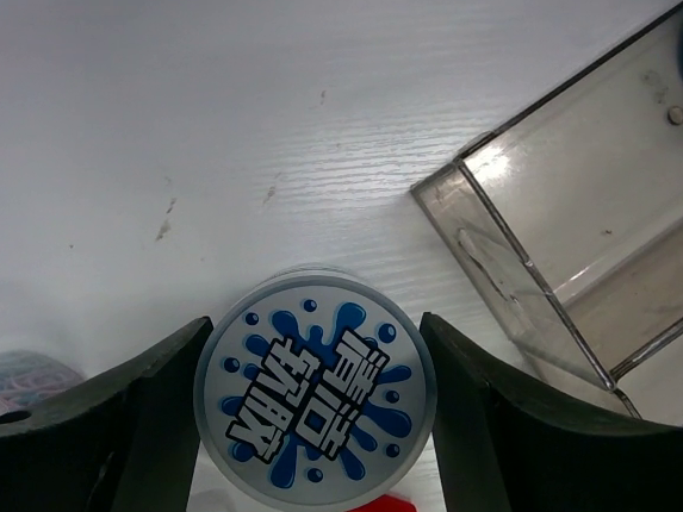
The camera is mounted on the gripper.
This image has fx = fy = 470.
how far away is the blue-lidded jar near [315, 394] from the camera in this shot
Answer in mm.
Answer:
Roughly 114 mm.
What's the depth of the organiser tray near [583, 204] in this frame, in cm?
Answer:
Roughly 20.1 cm.
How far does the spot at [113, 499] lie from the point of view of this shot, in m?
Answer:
Roughly 0.078 m.
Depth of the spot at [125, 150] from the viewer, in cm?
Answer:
Roughly 18.8 cm.
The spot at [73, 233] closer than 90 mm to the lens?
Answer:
No.
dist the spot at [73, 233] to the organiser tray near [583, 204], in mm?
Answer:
Roughly 211 mm.
